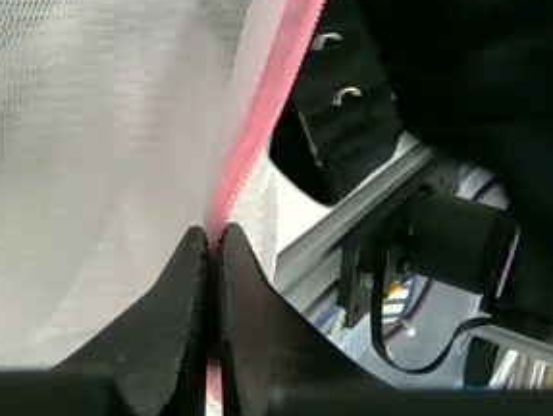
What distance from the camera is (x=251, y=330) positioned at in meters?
0.094

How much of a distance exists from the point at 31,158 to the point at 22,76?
0.084ft

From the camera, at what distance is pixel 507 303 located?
1.620ft

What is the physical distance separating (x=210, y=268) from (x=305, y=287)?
0.326 m

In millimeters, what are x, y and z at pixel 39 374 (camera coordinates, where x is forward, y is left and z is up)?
(35, 11, -8)

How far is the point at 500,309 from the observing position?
0.502 metres

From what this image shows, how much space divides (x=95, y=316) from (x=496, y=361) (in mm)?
760

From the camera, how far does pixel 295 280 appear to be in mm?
427

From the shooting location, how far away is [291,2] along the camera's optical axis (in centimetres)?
15.9

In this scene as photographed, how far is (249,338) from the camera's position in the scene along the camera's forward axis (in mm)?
92

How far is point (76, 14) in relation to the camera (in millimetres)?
210

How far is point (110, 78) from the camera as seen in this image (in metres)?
0.229

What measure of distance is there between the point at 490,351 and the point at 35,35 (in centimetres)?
82.4

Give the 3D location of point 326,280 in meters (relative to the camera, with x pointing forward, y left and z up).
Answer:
(0.468, -0.029, -0.043)

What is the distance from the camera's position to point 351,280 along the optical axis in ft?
1.590

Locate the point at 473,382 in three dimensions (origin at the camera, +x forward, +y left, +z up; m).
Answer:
(0.899, -0.222, -0.197)
